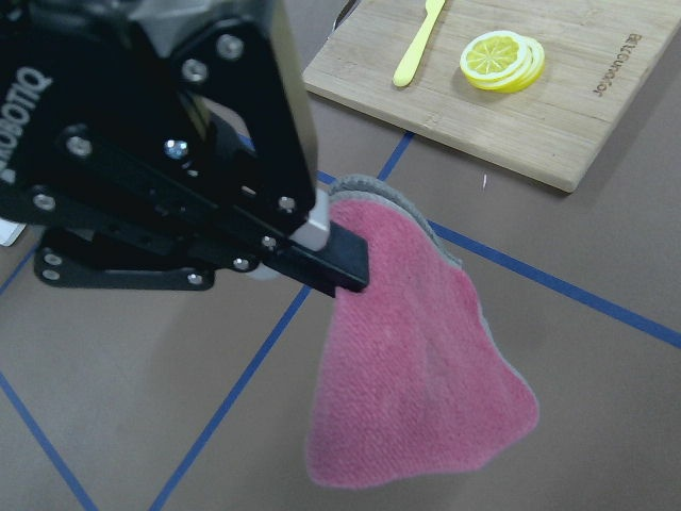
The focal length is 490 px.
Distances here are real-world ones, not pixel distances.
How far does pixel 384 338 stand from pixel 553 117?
0.34 meters

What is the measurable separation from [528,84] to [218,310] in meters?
0.37

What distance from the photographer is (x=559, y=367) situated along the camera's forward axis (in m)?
0.36

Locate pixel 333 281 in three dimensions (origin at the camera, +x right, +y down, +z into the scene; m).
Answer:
(-0.003, 0.010, 0.169)

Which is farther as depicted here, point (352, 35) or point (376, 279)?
point (352, 35)

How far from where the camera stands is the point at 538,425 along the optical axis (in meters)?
0.35

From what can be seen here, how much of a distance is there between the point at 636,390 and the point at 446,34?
14.82 inches

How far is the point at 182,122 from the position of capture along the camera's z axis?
0.384 feet

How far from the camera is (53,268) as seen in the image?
0.15 meters

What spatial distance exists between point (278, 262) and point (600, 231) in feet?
1.05

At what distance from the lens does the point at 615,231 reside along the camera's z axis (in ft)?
1.26

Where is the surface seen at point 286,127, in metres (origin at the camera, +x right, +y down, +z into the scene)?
(-0.013, -0.031, 0.119)

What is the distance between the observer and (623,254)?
37.5 cm

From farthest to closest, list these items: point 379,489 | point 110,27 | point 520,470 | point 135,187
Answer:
1. point 379,489
2. point 520,470
3. point 135,187
4. point 110,27

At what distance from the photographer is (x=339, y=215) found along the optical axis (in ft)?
0.61

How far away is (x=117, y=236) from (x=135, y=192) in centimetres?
1.9

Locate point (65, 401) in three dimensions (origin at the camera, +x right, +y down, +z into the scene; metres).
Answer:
(-0.298, 0.159, 0.529)

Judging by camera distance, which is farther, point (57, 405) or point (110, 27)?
point (57, 405)

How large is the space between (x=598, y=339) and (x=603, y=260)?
0.204ft

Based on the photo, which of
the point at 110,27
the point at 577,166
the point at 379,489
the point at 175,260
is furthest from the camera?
the point at 577,166

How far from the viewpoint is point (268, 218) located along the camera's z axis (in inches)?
5.63

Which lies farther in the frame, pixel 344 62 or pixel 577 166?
pixel 344 62

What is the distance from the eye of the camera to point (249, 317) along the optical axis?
18.99 inches
